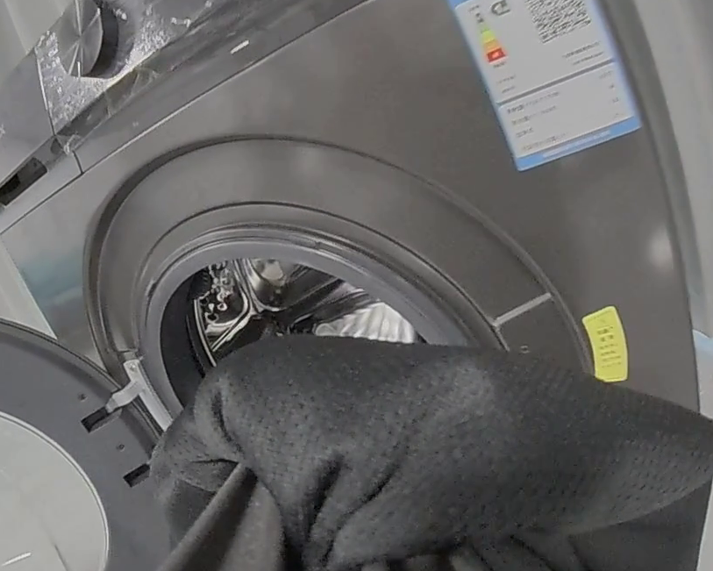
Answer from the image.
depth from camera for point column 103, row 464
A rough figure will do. 42 cm
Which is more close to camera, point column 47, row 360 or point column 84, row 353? point column 47, row 360
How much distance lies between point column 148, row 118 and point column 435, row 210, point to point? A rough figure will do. 20 cm
